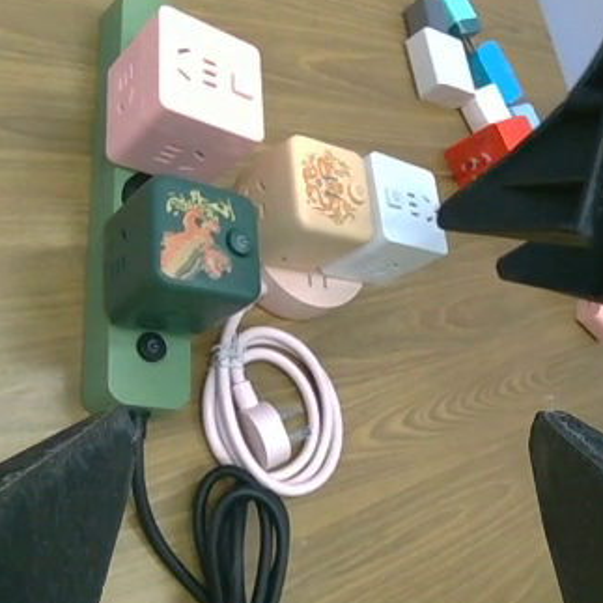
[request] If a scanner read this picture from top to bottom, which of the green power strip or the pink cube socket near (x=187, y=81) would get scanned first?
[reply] the pink cube socket
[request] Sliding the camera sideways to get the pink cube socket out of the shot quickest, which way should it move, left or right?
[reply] right
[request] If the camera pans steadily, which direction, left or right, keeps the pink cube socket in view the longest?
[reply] left
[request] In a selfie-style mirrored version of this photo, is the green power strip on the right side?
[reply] yes
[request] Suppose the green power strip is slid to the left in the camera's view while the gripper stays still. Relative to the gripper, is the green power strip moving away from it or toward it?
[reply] away from it
